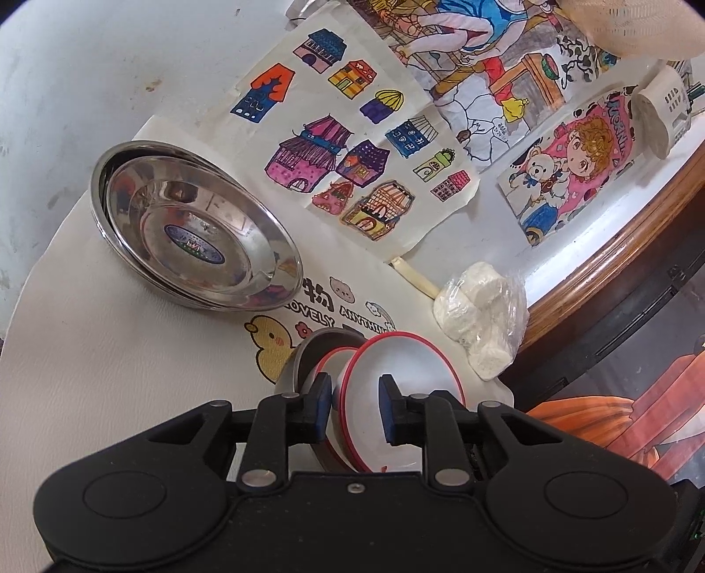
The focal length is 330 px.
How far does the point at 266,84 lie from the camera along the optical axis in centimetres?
30.4

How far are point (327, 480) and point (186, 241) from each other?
0.675 feet

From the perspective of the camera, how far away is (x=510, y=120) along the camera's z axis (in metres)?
0.41

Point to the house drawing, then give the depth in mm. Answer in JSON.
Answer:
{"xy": [352, 156], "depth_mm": 404}

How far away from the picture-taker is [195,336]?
0.18 metres

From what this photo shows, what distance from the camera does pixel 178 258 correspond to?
0.19 metres

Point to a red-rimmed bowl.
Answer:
[404, 361]

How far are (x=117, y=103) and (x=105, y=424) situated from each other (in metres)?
0.36

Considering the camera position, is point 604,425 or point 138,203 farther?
point 604,425

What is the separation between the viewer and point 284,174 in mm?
401

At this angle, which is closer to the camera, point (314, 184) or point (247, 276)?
point (247, 276)

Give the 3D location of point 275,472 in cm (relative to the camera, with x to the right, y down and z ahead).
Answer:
(-1.7, 3.5, 6.1)

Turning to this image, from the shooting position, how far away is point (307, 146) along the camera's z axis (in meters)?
0.38

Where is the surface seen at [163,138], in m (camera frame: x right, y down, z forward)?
(-0.202, -0.174, 0.270)

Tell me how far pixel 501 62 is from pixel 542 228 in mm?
388

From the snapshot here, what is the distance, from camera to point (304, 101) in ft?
1.09

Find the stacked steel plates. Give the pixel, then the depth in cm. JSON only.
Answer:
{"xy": [198, 225], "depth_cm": 23.1}

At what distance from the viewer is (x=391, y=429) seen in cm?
9.9

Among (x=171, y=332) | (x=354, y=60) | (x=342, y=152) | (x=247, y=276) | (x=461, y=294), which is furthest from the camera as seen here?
(x=461, y=294)

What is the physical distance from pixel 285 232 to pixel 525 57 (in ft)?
1.39
